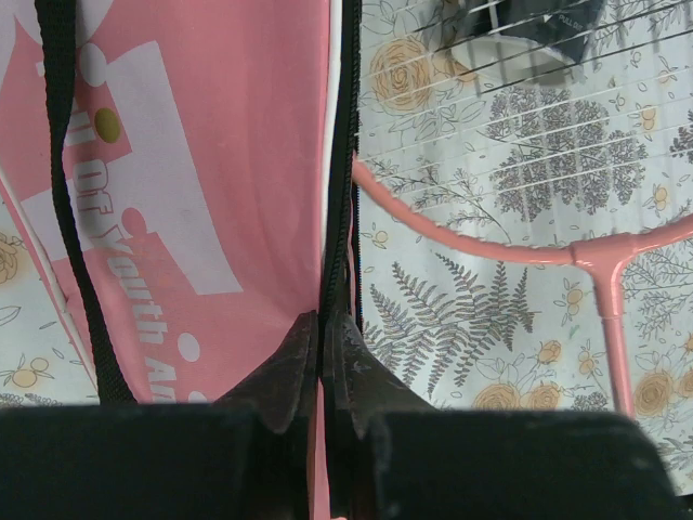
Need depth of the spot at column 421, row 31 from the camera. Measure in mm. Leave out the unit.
262
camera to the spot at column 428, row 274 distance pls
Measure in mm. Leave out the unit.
299
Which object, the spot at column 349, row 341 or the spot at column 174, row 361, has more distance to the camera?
spot at column 174, row 361
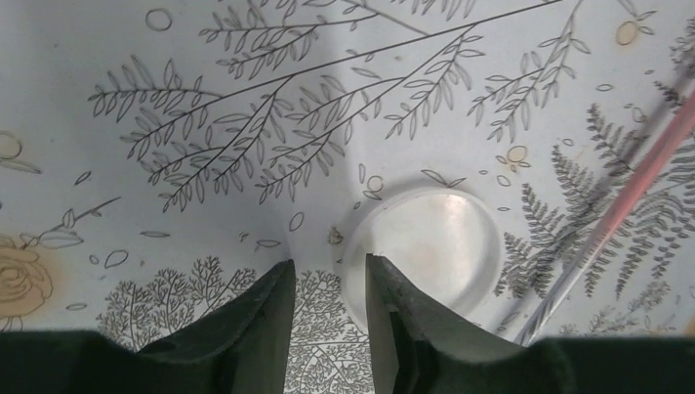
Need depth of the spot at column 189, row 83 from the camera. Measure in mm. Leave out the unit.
121
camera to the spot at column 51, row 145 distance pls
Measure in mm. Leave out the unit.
116
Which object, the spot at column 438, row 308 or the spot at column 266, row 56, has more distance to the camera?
spot at column 266, row 56
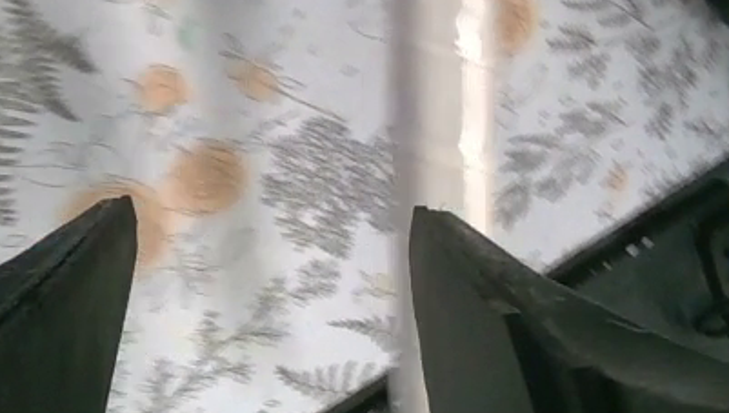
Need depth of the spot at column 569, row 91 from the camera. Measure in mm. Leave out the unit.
364
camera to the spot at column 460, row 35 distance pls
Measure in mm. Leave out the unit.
180
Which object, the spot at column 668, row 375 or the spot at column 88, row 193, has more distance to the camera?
spot at column 88, row 193
